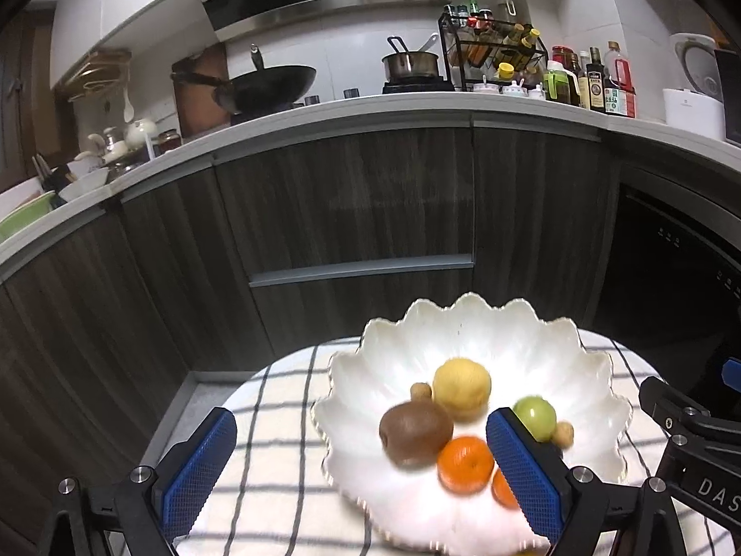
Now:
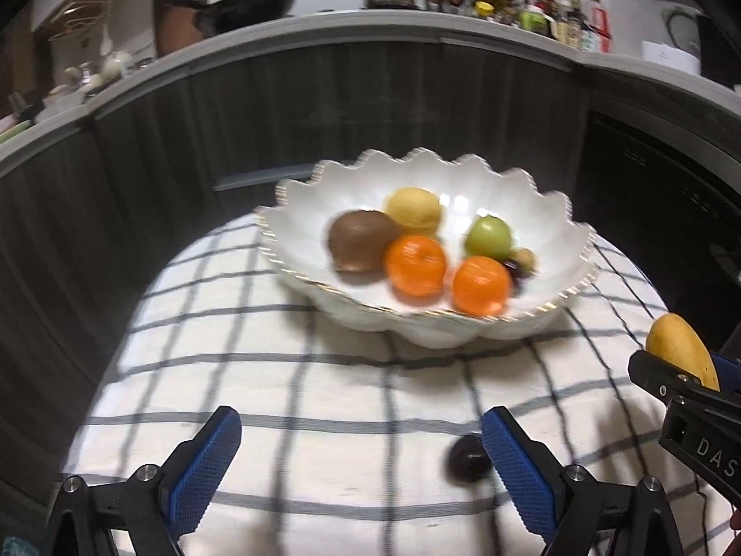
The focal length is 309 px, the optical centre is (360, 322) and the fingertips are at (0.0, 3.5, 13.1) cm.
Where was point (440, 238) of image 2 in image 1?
[487, 414]
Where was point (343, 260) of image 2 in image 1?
[395, 457]
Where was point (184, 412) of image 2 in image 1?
out of view
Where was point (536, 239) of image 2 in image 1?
[578, 403]
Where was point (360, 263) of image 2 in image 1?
[412, 458]
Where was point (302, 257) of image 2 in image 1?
[354, 447]
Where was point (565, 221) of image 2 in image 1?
[606, 387]
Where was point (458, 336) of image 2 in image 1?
[496, 555]
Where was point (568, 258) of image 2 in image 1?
[606, 431]
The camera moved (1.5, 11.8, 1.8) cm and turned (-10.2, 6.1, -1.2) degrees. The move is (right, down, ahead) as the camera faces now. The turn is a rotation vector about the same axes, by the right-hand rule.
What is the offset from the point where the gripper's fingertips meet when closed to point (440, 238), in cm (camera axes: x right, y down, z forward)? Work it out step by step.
Match in image 1: (487, 414)
Lens distortion: too large to triangulate
Depth by eye: about 30.5 cm
Right of the camera: about 8.2 cm
Down from the camera: about -8.7 cm
Offset = (right, down, depth) - fingertips = (8.2, -8.7, 30.5) - (0.0, 3.5, 13.1) = (8.2, -12.2, 17.4) cm
Is that point where the fingertips would close? no
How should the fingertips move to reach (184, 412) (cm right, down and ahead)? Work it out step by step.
Match in image 1: out of view, so can't triangulate
Depth by eye: about 18.2 cm
Right of the camera: about -12.2 cm
Down from the camera: about 6.3 cm
Offset = (right, down, depth) - fingertips = (-12.2, 6.3, 18.2) - (0.0, 3.5, 13.1) = (-12.2, 2.8, 5.1) cm
Is that point where the fingertips would close? no
